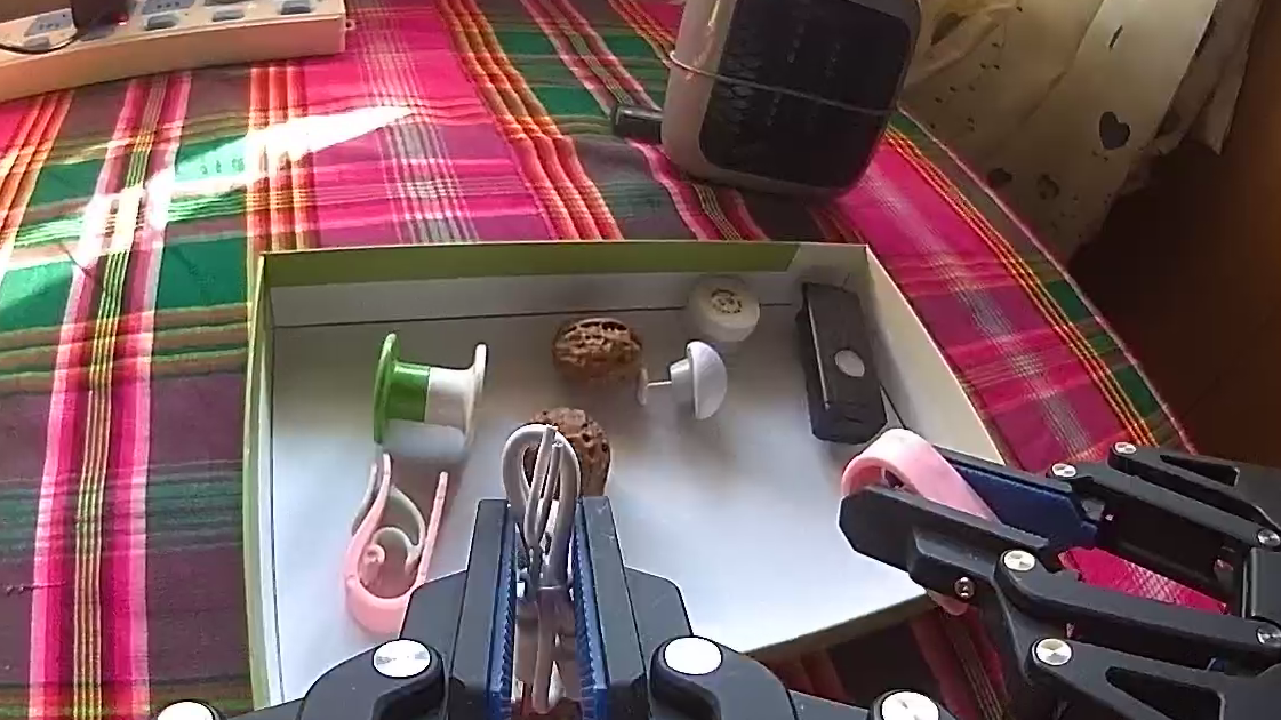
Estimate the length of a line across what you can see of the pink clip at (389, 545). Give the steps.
Physical size ≈ 2.1 cm
Edge pixels: (351, 534), (429, 558)
Apparent size = √((429 − 351)² + (558 − 534)²) = 82 px
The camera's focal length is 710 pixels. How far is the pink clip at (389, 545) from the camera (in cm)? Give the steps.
Depth = focal length × physical size / apparent size = 710 × 2.1 / 82 = 18.2 cm
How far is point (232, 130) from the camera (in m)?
0.32
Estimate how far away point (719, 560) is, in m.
0.21
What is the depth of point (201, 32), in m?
0.34
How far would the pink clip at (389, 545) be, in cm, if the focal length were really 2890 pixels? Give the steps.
Depth = focal length × physical size / apparent size = 2890 × 2.1 / 82 = 74.0 cm
